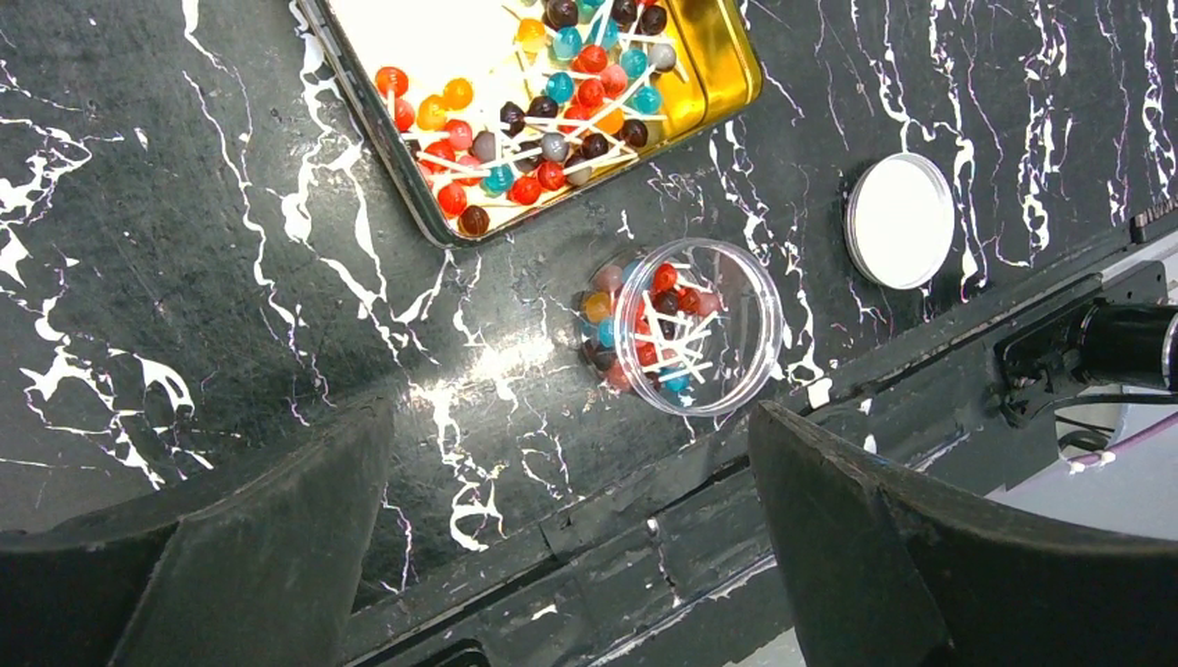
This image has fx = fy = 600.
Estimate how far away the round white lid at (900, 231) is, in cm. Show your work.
Real size ≈ 8.6 cm
Opposite edges: (900, 153), (900, 288)
Apparent size = 288 - 153 = 135 px
Distance from the camera = focal length * real size / apparent size = 600 * 8.6 / 135 = 38.2 cm
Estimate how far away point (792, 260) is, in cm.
36.4
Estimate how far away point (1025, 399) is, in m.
0.452
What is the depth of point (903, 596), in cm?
8.0
